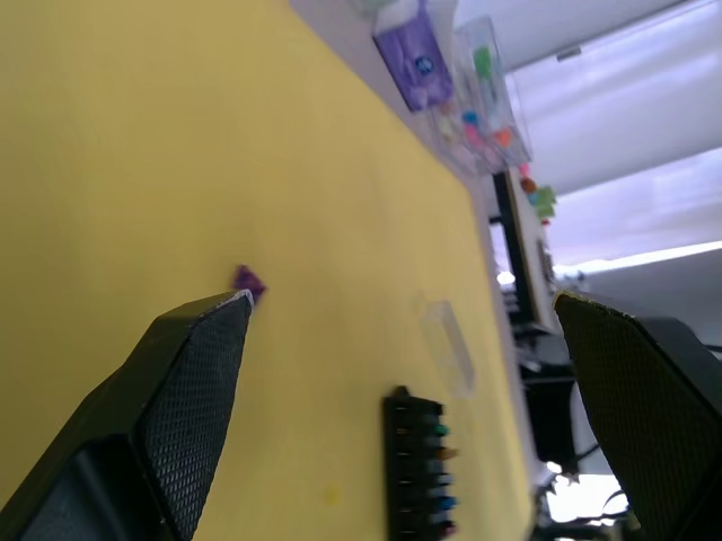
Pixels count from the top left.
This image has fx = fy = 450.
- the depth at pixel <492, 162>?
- Approx. 75.3 centimetres
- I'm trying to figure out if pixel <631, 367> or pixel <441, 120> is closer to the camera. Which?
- Pixel <631, 367>
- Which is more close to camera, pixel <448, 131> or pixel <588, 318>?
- Pixel <588, 318>
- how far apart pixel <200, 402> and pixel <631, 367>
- Approx. 7.1 centimetres
